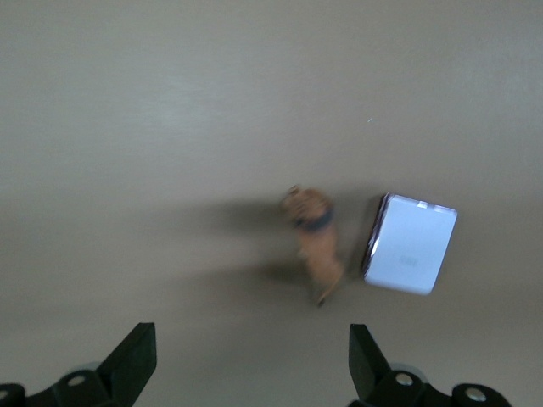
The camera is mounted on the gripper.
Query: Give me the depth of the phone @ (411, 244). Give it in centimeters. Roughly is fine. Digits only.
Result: 31
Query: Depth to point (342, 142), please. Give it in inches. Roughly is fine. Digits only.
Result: 12
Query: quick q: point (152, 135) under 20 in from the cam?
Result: Yes.
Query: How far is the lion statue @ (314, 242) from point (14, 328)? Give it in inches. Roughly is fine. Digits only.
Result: 11
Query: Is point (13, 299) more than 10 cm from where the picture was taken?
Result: Yes.
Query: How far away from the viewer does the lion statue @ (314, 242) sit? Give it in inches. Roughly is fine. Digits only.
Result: 11
